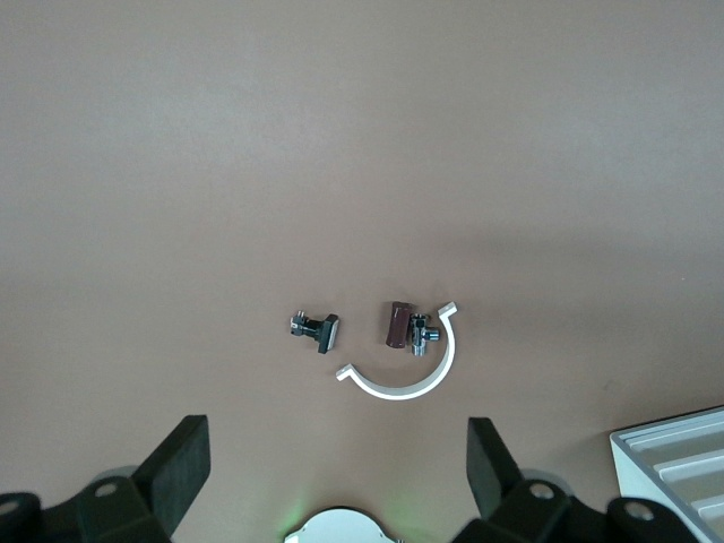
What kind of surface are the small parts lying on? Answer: They are on a plain, smooth, greyish-beige surface.
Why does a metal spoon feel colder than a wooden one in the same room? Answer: Metal conducts heat away from your hand faster than wood does.
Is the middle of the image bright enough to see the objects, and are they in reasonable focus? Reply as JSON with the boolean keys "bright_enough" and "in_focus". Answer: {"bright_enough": true, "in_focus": true}
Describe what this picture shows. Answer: A robot gripper's two dark fingers are in front of a few small parts, including a white curved piece, a brown piece and some black and metallic fittings, with part of a pale tray at the right.
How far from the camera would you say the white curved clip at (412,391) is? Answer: 25.2 in
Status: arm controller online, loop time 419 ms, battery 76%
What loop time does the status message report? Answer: 419 ms
